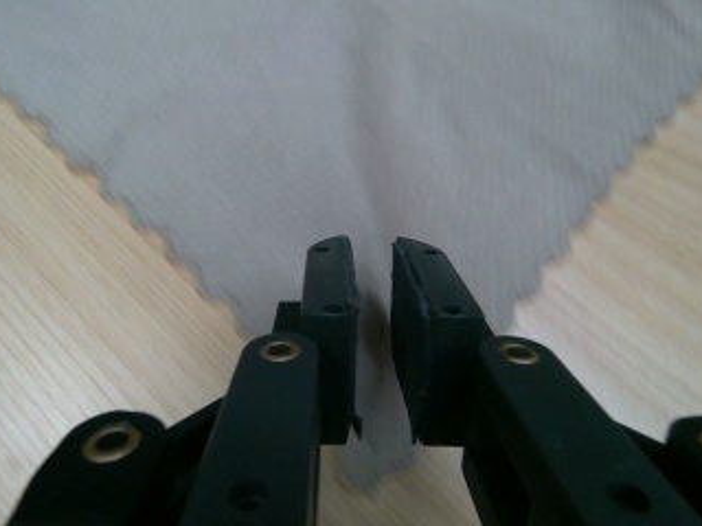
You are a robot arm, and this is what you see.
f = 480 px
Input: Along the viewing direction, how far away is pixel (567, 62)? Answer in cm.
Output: 16.4
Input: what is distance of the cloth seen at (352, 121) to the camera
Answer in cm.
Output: 14.6
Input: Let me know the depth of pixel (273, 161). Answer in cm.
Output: 13.7
